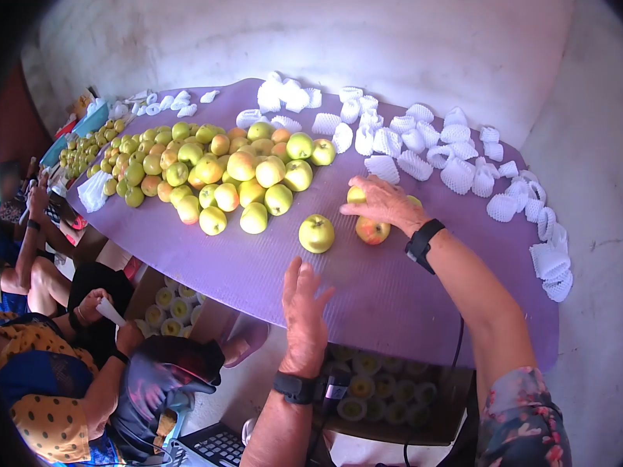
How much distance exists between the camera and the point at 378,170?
1.661ft

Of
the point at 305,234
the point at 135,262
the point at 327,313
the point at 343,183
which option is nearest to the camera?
the point at 327,313

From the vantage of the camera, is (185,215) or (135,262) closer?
(185,215)

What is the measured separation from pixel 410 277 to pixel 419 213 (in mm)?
131

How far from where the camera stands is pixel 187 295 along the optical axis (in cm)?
68.2

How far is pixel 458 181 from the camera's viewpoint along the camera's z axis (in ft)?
1.591

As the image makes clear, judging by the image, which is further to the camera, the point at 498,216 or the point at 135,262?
the point at 135,262

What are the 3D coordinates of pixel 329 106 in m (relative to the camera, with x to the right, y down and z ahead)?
(0.054, -0.442, 0.746)

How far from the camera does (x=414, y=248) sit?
319mm

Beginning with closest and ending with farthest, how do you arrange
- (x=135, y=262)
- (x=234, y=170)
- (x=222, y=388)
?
(x=234, y=170), (x=222, y=388), (x=135, y=262)

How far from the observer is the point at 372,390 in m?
0.548

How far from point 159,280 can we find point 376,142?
81.9 centimetres

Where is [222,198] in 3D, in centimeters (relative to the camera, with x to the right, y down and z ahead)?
(-18.0, -7.1, 45.9)

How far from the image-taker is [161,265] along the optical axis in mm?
452

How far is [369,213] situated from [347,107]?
0.451 metres

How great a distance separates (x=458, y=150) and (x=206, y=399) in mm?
1129

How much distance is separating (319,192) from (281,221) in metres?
0.110

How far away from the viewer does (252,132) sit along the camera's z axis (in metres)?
0.584

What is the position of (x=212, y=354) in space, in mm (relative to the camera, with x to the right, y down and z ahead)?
(-257, 301, 514)

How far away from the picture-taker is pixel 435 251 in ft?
0.969

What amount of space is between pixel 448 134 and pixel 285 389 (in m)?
0.689

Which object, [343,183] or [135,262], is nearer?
[343,183]

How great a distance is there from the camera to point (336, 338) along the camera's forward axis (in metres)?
0.348
